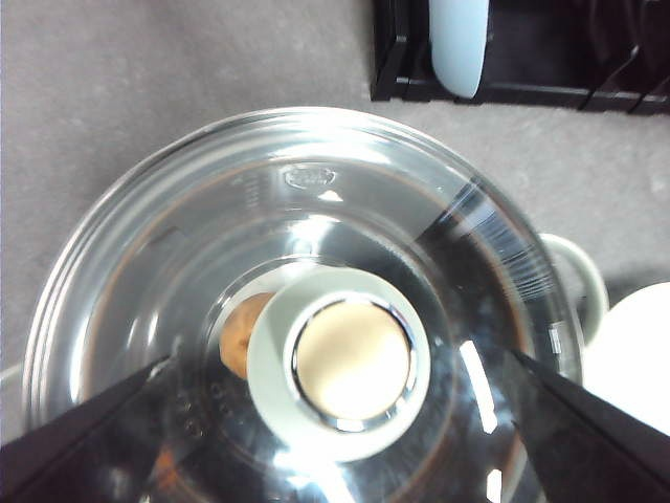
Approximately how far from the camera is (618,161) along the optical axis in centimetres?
42.7

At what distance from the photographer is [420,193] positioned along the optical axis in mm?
253

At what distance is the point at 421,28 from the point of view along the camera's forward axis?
333 mm

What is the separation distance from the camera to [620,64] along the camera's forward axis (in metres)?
0.37

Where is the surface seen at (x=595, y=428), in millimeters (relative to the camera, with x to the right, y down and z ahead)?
(46, 33, 89)

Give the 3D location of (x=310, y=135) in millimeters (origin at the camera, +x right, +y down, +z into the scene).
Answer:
(-19, -57, 235)

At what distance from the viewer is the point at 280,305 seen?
0.18m

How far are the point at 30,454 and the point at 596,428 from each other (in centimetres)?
10.0

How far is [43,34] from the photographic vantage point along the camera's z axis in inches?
14.53

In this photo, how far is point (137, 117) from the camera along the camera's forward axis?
36.6 centimetres

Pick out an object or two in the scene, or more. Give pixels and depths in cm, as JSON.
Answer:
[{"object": "knob", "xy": [339, 363], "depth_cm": 15.8}]

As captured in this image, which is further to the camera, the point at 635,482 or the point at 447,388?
the point at 447,388

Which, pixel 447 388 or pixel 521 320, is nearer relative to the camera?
pixel 521 320

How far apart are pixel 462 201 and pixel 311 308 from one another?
0.390 ft

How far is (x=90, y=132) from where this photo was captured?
0.36m

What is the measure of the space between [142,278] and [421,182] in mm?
146

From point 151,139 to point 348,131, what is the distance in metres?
0.20

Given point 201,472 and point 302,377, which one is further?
point 201,472
